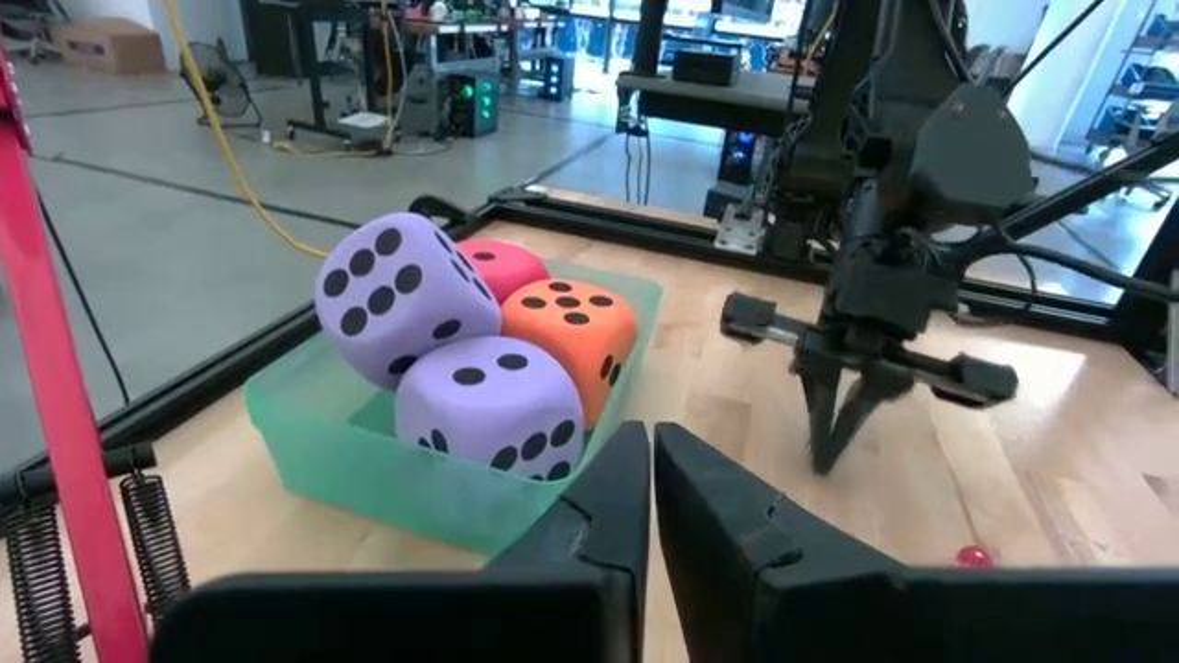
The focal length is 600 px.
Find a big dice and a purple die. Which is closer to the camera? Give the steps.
Big dice: at (566, 315), depth ~ 38.7 cm
Purple die: at (402, 295), depth ~ 32.2 cm
Comparison: 32.2 < 38.7
Answer: purple die
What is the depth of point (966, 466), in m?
0.430
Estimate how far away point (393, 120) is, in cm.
397.9
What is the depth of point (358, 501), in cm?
32.6
